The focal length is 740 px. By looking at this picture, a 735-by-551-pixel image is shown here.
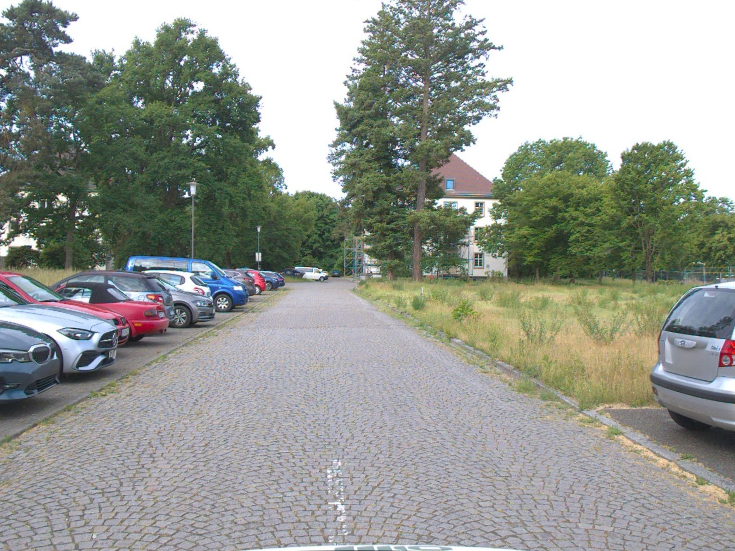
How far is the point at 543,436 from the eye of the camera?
713cm

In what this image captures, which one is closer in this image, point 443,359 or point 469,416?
point 469,416

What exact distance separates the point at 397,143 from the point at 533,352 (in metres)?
59.3

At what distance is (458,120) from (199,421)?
203 feet

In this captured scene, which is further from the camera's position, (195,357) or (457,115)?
(457,115)

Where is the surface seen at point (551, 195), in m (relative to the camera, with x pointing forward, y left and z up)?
(74.37, -18.32, 7.62)

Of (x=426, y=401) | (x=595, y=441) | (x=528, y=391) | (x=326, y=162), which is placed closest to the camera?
(x=595, y=441)

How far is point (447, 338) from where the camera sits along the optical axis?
17554mm

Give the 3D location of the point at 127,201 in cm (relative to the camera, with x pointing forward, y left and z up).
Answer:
(6662, 2171, 634)

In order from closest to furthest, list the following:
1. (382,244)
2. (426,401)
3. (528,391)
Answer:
(426,401) → (528,391) → (382,244)

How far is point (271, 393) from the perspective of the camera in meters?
9.27

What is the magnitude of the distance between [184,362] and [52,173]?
53486mm

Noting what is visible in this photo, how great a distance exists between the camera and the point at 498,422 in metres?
7.65

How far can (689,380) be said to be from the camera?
677cm

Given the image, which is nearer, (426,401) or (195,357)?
(426,401)

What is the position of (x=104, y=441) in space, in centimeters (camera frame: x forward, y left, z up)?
(665, 237, -143)

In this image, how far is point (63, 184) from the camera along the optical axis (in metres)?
59.0

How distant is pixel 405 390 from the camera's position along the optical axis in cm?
969

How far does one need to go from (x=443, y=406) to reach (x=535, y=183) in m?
70.2

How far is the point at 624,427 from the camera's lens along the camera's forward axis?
774cm

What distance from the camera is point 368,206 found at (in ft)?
236

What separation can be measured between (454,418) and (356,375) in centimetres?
316

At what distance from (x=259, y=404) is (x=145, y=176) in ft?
230
